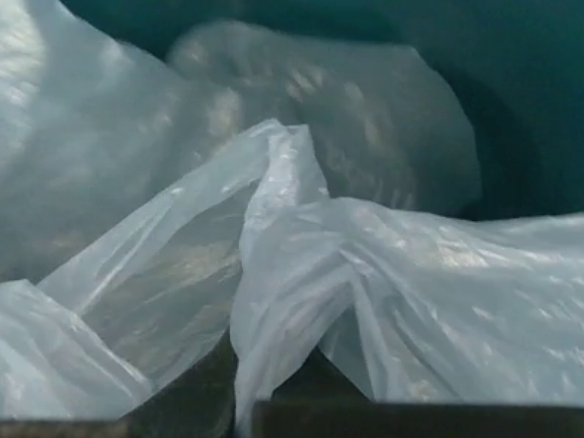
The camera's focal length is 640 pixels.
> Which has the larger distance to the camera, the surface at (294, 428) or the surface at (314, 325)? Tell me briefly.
I think the surface at (314, 325).
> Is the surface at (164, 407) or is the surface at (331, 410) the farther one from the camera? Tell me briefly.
Probably the surface at (164, 407).
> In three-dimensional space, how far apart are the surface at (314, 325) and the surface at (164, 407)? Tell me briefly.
About 1.5 inches apart.
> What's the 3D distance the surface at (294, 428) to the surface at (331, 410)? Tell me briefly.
Close to 0.1 inches.
